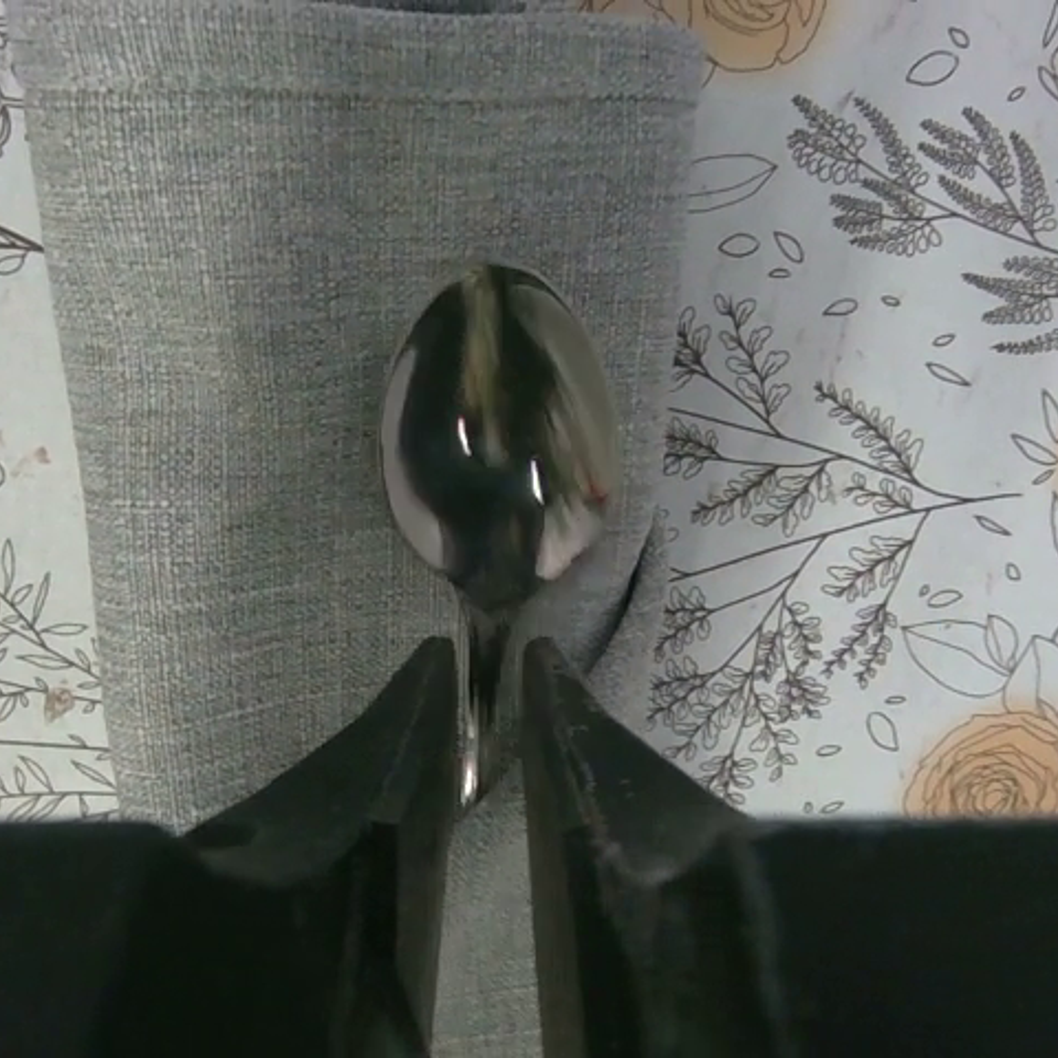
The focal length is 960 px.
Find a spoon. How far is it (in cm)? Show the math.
Position in the image: (499, 424)
Edges: (416, 550), (613, 502)
Span in the image = √((613 − 416)² + (550 − 502)²) = 203 px
Physical span ≈ 2.8 cm
Depth = focal length × physical span ÷ span in the image = 960 × 2.8 ÷ 203 = 13.2 cm
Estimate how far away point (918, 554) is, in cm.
17.8
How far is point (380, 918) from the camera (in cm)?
6.5
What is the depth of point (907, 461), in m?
0.173
